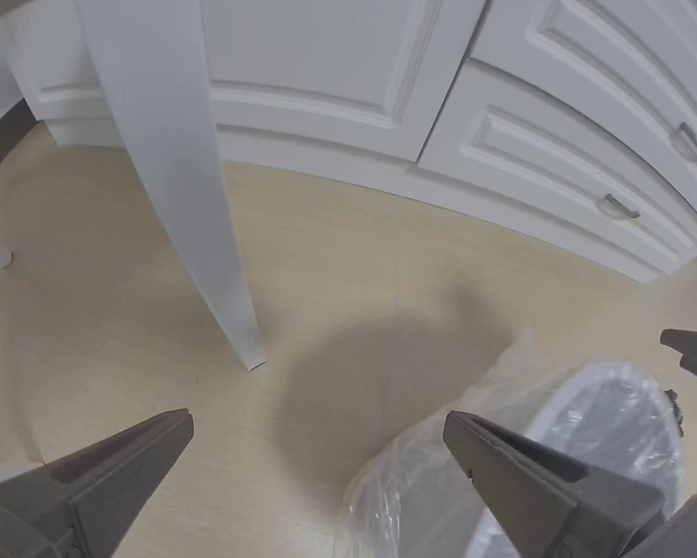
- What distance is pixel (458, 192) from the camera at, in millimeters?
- 475 mm
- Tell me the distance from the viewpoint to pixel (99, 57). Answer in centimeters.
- 3.2 cm
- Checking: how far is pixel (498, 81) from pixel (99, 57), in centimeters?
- 40.4 cm
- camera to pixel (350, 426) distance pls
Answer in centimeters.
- 30.6 cm
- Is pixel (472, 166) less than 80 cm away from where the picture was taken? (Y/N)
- Y
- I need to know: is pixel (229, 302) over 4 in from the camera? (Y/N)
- Y
